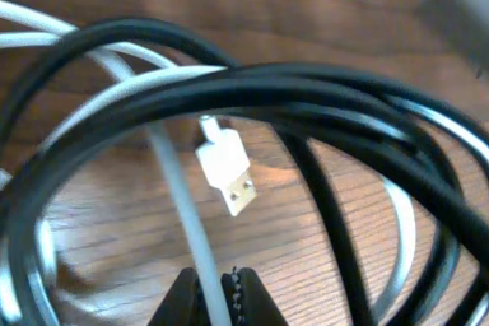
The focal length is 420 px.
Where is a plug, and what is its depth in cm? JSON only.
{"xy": [222, 152], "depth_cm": 12.6}
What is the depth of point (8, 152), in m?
0.099
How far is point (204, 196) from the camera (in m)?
0.134
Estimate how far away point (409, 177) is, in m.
0.072
